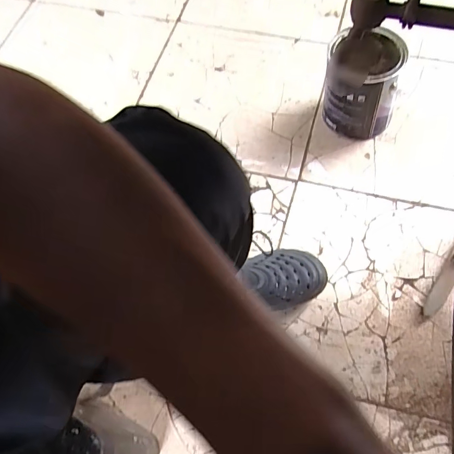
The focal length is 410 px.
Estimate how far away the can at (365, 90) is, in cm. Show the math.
Edges: (365, 33), (365, 140)
Actual size ≈ 22.6 cm
Size in the image = 140 - 33 = 107 px
Depth = focal length * actual size / size in the image = 410 * 22.6 / 107 = 86.6 cm
